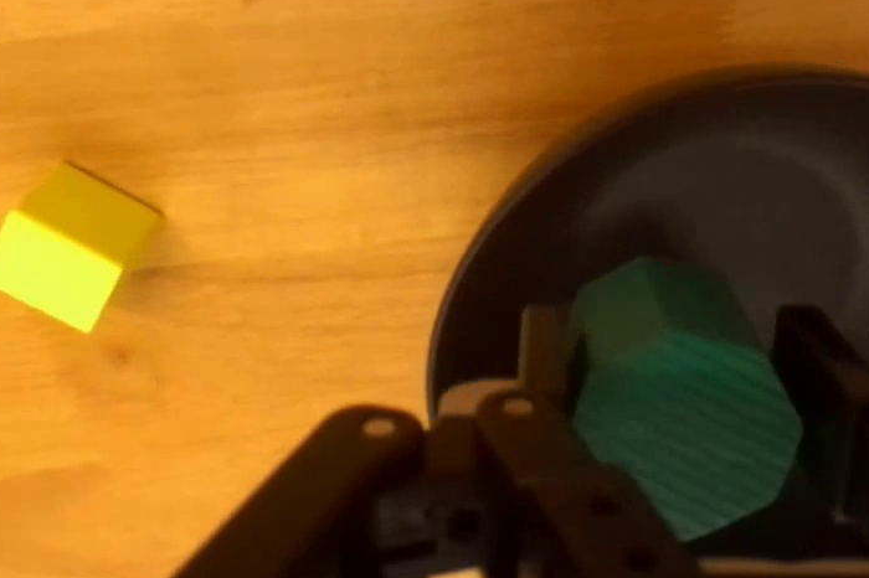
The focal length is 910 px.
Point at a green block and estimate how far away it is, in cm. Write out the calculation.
Position in the image: (683, 424)
Edges: (606, 274), (739, 519)
Size in the image = √((739 − 606)² + (519 − 274)²) = 279 px
Real size ≈ 4.9 cm
Depth = focal length × real size ÷ size in the image = 910 × 4.9 ÷ 279 = 16.0 cm
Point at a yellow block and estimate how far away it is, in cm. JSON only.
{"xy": [71, 246], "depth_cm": 26.2}
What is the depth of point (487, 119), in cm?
26.9
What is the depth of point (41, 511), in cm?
35.1
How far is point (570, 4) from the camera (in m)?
0.252
